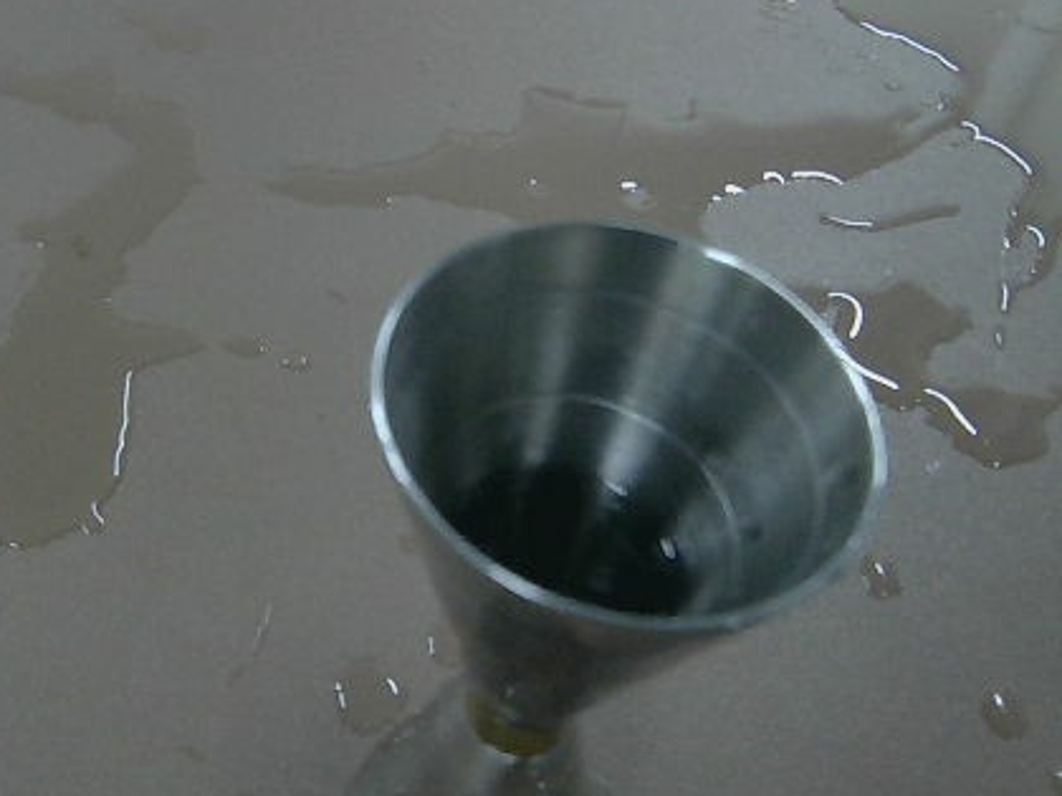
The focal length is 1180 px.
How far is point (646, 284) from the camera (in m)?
0.128
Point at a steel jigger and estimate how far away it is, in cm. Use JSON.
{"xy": [628, 453], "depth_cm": 13.7}
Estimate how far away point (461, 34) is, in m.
0.350
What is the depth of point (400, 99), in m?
0.327
